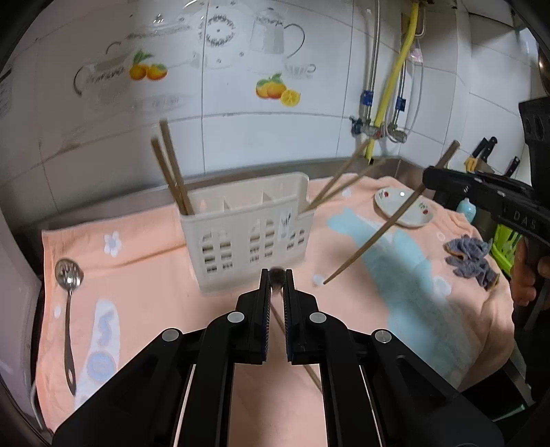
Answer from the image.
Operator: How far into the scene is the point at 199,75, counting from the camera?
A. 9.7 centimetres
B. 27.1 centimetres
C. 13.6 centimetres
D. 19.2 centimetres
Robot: B.
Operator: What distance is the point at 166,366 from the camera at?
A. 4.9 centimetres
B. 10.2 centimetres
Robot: A.
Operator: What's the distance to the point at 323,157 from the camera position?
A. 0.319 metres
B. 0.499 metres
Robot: B.
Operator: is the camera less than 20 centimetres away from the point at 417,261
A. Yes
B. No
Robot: B.
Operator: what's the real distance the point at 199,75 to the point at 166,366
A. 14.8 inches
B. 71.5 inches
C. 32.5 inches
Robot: A.
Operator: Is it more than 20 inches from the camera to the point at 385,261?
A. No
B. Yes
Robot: A.
